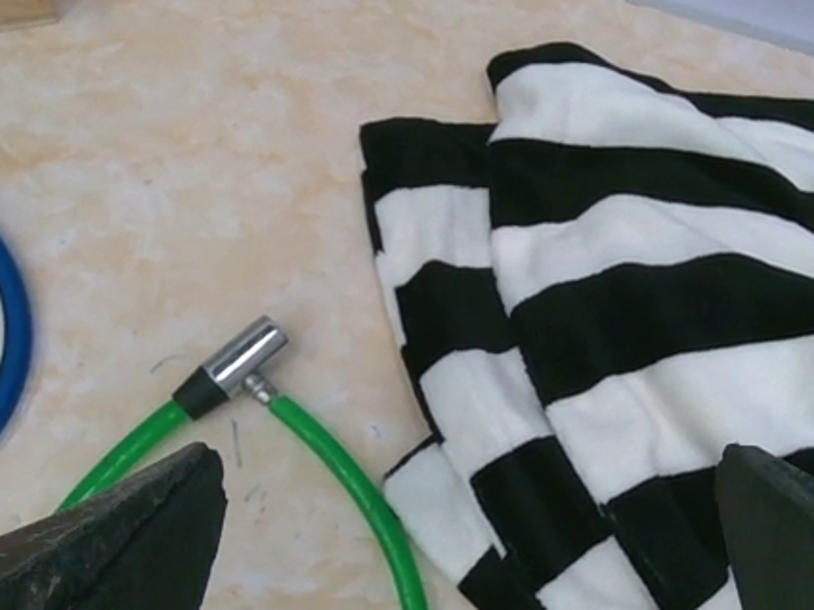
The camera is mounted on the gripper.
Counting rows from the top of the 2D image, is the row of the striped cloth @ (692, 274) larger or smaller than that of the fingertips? Smaller.
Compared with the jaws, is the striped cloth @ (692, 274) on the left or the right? Right.
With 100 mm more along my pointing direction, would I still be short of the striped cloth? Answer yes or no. Yes.
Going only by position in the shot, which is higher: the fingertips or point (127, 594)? The fingertips.
